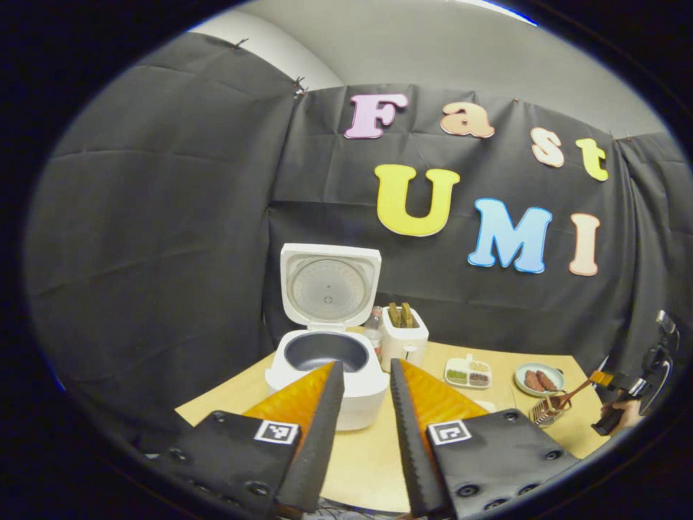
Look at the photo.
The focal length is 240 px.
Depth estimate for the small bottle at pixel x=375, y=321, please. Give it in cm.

Estimated at 72.4 cm.

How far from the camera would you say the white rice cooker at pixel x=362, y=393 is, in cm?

36.2 cm.

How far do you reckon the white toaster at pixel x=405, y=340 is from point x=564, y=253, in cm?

Best guess: 87.2 cm.

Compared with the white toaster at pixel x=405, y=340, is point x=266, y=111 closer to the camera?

No

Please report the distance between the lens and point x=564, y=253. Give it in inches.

27.5 in.

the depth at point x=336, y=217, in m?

Depth: 1.016 m.

